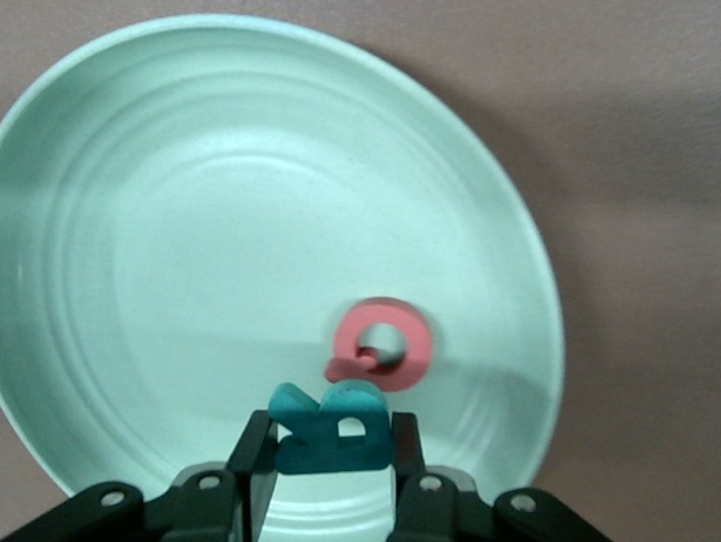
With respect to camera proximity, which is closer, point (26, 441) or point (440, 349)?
point (440, 349)

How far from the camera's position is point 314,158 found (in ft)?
0.543

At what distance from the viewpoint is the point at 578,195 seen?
0.518 feet

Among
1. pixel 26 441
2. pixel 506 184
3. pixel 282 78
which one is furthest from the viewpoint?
pixel 26 441

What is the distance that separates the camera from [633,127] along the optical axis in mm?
149

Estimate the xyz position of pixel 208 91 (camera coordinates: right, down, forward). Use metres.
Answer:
(-0.047, -0.055, 0.161)

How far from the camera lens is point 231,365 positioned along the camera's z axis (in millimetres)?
197

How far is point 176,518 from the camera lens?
111mm

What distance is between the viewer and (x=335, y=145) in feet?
0.531

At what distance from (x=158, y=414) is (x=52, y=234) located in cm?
7.9

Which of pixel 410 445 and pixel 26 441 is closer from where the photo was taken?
pixel 410 445

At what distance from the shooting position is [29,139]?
16.5 cm

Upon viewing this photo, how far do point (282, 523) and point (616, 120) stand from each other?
18.6 cm

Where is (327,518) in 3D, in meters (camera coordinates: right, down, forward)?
(-0.013, 0.094, 0.203)

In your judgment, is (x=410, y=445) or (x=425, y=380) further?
(x=425, y=380)

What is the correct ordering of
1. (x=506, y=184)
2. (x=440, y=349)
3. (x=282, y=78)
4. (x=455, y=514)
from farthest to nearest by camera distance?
(x=440, y=349) > (x=282, y=78) > (x=506, y=184) > (x=455, y=514)

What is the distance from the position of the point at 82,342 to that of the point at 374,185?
13.1 cm

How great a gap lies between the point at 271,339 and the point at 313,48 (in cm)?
10.0

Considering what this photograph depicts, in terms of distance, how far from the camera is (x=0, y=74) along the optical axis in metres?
0.186

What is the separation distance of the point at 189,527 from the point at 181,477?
2.3cm

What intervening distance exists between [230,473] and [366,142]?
3.87 inches

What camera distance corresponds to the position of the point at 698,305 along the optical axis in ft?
0.528

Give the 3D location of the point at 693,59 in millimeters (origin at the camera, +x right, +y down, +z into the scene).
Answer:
(91, -58, 141)
